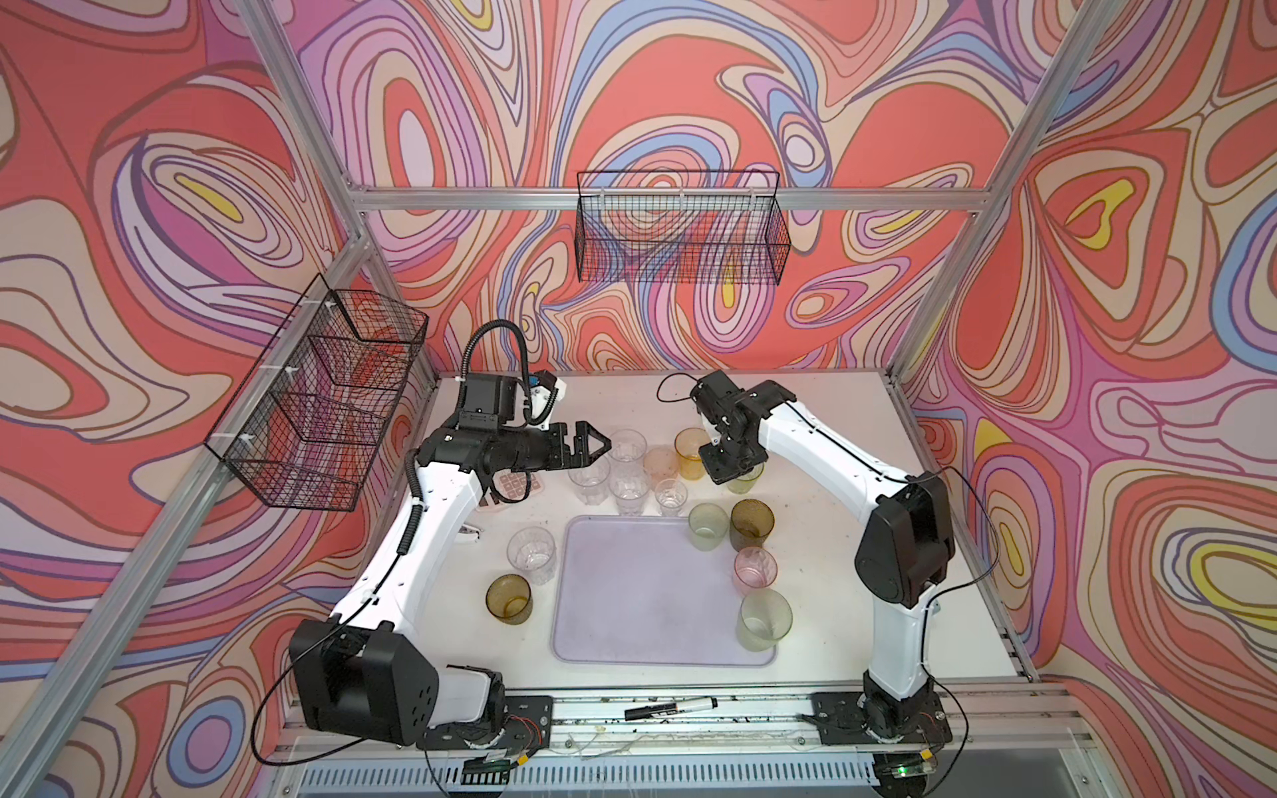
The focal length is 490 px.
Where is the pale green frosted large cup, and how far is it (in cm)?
(765, 616), 83.7 cm
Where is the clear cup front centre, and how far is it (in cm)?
(629, 483), 100.5 cm
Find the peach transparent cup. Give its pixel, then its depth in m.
(660, 463), 1.006 m
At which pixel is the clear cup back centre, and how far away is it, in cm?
(627, 446), 104.8 cm
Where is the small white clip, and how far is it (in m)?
(469, 534), 0.935 m
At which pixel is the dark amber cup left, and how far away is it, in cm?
(509, 598), 85.7 cm
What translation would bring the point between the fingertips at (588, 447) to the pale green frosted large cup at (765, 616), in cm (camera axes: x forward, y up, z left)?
5.3, -29.4, -29.8
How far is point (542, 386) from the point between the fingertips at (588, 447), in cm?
13.2
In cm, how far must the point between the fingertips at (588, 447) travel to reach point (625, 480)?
23.1
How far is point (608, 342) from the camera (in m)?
1.205
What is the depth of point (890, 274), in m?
1.055
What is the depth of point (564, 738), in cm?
74.2
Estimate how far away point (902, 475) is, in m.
0.531
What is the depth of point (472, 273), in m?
1.051
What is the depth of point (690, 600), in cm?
87.6
